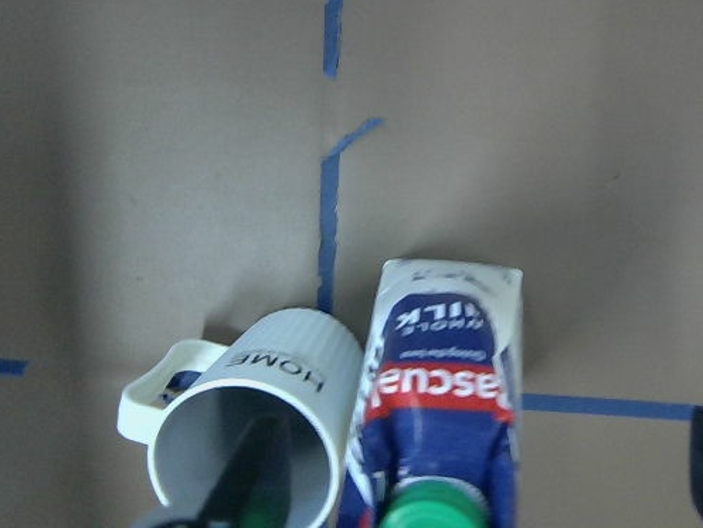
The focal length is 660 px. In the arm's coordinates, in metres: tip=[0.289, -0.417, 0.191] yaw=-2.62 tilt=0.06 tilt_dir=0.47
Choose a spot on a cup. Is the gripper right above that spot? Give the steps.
Cup: pixel (294, 368)
Going straight down, the gripper lands at: (483, 347)
Gap right in the picture ≈ -0.085 m
Gap up in the picture ≈ -0.038 m
Picture right, in the arm's axes = (cos(yaw), sin(yaw)) = (cos(-2.62), sin(-2.62)) = (-0.867, -0.498)
Picture up, in the arm's axes = (-sin(yaw), cos(yaw)) = (0.498, -0.867)
Move = gap right * picture right + gap up * picture up = -0.085 * (-0.867, -0.498) + (-0.038) * (0.498, -0.867) = (0.055, 0.075) m
Goal = tip + move = (0.289, -0.417) + (0.055, 0.075) = (0.344, -0.342) m
Length of the move = sqrt(0.055^2 + 0.075^2) = 0.093 m
Lined up (within 0.02 m)? 0.093 >= 0.02, so no
